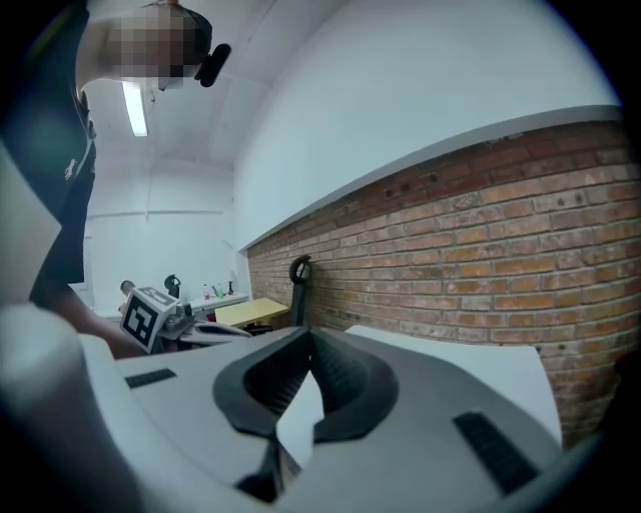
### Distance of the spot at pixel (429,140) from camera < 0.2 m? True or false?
False.

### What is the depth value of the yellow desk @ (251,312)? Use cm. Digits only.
121.8

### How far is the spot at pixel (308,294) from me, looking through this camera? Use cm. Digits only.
105.9

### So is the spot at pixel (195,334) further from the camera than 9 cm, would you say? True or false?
True.

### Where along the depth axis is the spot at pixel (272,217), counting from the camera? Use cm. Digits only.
111.0

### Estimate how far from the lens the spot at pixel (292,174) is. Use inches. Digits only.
34.2

